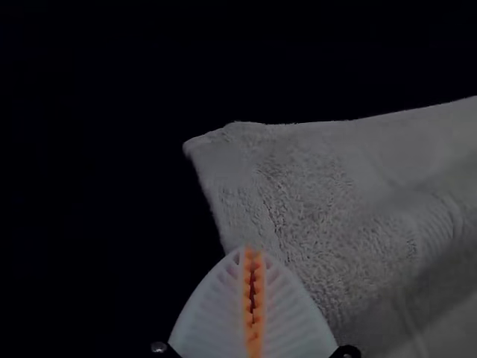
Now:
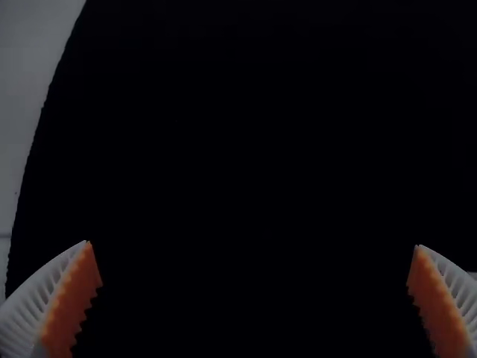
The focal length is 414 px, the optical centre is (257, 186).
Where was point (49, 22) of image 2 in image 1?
out of view
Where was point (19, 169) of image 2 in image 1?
out of view
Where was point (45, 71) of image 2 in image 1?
out of view
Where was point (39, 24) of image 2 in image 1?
out of view
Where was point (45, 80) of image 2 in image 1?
out of view
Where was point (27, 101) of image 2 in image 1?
out of view
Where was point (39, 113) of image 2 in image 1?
out of view
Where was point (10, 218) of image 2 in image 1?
out of view
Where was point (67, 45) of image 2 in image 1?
out of view
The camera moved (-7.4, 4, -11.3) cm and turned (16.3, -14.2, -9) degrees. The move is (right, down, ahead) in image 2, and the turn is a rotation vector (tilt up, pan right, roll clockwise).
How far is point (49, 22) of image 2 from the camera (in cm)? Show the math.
Match in image 1: out of view, so can't triangulate
Estimated depth ≈ 46.1 cm
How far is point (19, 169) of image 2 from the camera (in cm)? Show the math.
Match in image 1: out of view, so can't triangulate
Estimated depth ≈ 30.0 cm
